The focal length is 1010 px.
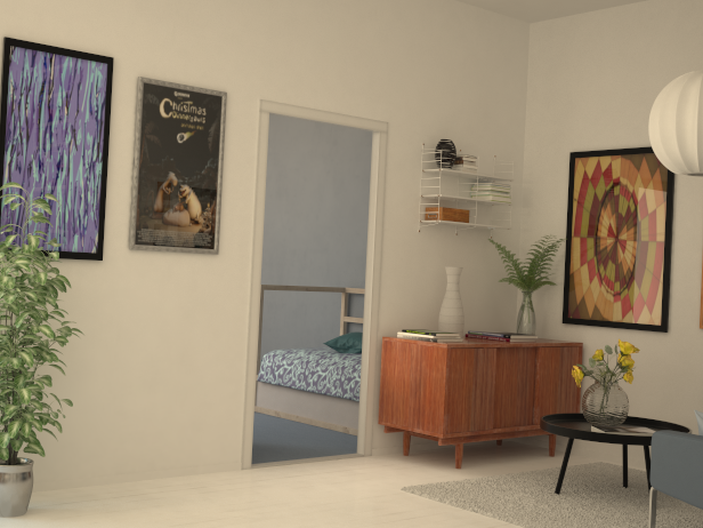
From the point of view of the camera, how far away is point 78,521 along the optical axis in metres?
4.29

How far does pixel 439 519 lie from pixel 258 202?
6.52 feet

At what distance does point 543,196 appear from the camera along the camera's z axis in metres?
6.88

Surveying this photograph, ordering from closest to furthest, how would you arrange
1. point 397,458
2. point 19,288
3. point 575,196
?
point 19,288
point 397,458
point 575,196

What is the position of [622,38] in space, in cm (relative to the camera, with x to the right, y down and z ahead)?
(173, -144, 646)

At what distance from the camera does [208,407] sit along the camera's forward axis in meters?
5.40

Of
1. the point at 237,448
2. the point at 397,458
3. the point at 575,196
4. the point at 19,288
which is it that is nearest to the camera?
the point at 19,288

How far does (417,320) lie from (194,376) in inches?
64.9

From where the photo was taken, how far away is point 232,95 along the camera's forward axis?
17.9ft

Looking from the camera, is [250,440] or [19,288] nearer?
[19,288]

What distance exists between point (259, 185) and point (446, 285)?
5.26 ft

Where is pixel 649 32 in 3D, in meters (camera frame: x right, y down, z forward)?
(1.86, -1.44, 6.30)

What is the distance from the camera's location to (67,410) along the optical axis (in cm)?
488

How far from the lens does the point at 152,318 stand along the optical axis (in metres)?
5.17

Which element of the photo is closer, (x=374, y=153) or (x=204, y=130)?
(x=204, y=130)

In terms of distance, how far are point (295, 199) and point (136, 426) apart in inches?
164

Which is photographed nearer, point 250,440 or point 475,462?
point 250,440

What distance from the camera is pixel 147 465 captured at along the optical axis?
5177 millimetres

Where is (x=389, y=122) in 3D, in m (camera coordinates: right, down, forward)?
(0.23, -0.86, 6.20)

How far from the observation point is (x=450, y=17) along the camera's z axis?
652 cm

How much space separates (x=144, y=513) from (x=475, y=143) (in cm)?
340

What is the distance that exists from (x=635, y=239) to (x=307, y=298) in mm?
3328

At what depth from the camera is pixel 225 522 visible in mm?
4393
